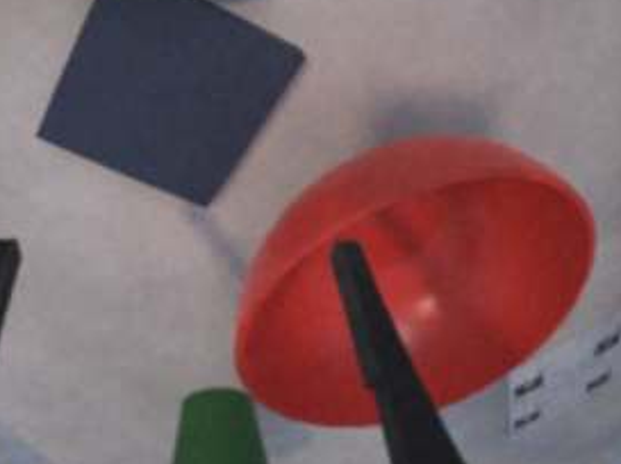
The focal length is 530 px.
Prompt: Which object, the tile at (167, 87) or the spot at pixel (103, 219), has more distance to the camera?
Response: spot at pixel (103, 219)

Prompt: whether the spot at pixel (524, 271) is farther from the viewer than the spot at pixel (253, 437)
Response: no

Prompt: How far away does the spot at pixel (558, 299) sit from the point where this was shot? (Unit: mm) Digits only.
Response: 226

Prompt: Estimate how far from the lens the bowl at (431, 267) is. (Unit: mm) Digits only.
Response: 270

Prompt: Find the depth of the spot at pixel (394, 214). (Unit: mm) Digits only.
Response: 244

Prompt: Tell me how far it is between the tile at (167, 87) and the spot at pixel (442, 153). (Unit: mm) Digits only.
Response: 97

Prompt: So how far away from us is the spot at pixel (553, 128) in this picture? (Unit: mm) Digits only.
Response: 238

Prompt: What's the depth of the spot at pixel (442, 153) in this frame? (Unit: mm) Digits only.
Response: 162

